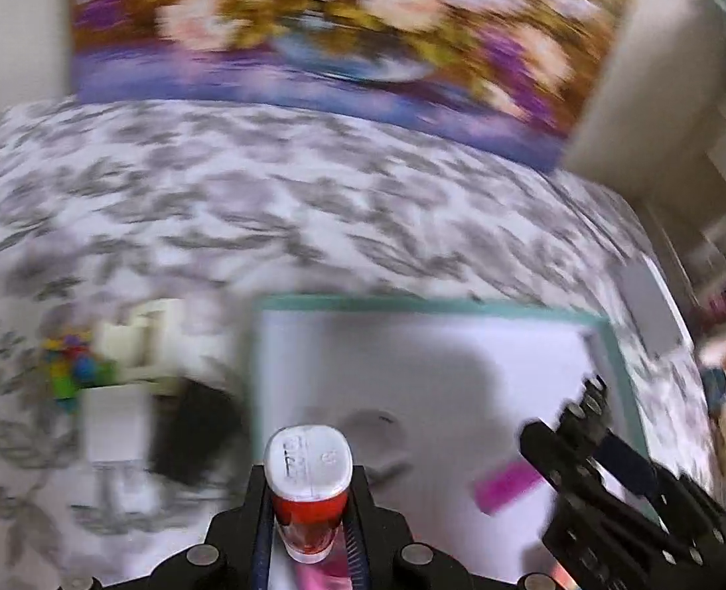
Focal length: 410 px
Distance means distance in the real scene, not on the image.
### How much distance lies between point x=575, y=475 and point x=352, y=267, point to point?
I get 20.9 centimetres.

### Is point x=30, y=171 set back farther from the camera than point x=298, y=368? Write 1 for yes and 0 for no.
1

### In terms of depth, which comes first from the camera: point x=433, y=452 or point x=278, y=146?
Point x=433, y=452 is in front.

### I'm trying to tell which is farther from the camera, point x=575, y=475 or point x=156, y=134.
Point x=156, y=134, by depth.

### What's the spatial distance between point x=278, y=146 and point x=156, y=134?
Close to 12.1 centimetres.

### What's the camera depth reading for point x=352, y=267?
Maybe 29.9 centimetres.

